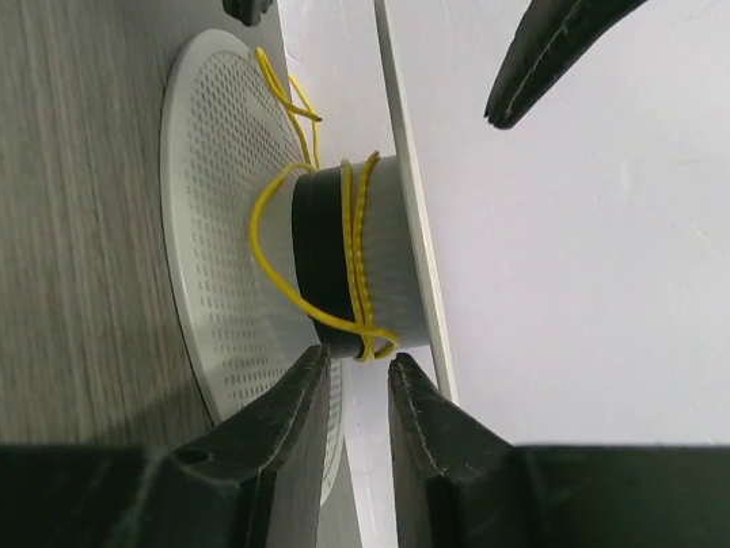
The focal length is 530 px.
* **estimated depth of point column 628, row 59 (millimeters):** 334
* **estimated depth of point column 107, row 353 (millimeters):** 107
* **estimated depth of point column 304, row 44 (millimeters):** 365
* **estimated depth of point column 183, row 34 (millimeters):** 175
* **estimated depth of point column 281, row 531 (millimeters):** 70
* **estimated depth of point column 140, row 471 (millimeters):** 34
